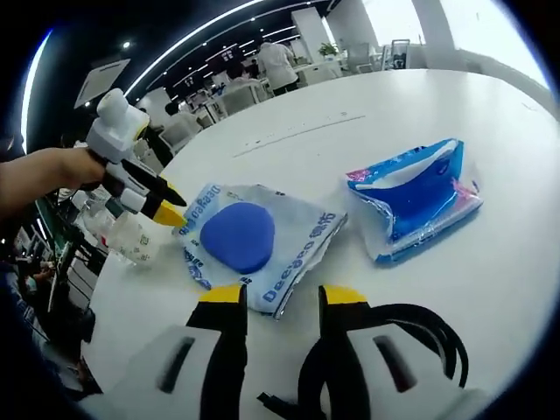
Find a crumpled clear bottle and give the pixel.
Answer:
(94, 219)

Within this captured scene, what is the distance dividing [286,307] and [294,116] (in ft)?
1.426

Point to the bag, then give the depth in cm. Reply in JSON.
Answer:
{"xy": [289, 254], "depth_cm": 14.3}

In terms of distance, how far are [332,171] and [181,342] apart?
221 millimetres

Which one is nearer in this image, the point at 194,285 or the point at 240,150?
the point at 194,285

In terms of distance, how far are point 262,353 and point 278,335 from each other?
20mm

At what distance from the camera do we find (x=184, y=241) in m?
0.217

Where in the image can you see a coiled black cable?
(449,339)

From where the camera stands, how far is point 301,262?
5.05 inches

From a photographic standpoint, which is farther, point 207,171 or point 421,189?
point 207,171

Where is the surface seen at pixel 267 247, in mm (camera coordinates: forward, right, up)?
(159, -14, -35)

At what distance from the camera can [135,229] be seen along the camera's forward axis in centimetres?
20.7

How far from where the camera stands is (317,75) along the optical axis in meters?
2.214

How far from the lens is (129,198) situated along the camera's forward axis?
0.151 m

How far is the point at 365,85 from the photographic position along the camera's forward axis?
19.06 inches

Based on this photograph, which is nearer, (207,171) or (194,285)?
(194,285)

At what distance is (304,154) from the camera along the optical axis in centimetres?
27.7

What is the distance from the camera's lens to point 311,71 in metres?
2.171

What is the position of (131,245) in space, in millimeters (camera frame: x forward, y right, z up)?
(197, -220, -56)

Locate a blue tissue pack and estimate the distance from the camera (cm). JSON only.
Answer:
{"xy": [418, 199], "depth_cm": 11.7}

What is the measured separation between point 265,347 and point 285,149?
11.54 inches
